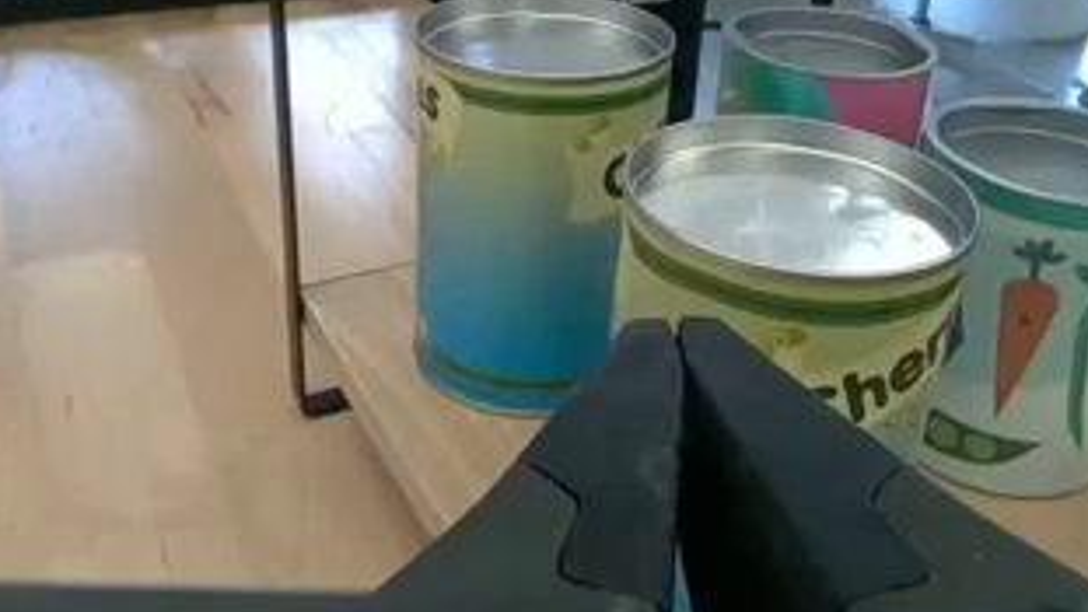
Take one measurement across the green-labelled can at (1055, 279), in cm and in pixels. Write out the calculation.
Real span ~ 9.9 cm
Edges: (1040, 493), (1068, 106)
Span in pixels = sqrt((1068 - 1040)**2 + (493 - 106)**2) = 388 px
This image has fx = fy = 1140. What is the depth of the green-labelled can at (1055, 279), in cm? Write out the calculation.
Distance = focal length * real span / span in pixels = 1140 * 9.9 / 388 = 29.1 cm
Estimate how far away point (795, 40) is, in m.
0.347
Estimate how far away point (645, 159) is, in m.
0.226
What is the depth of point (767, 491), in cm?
7.1
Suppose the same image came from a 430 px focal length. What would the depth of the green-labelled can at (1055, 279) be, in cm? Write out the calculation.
Distance = focal length * real span / span in pixels = 430 * 9.9 / 388 = 11.0 cm
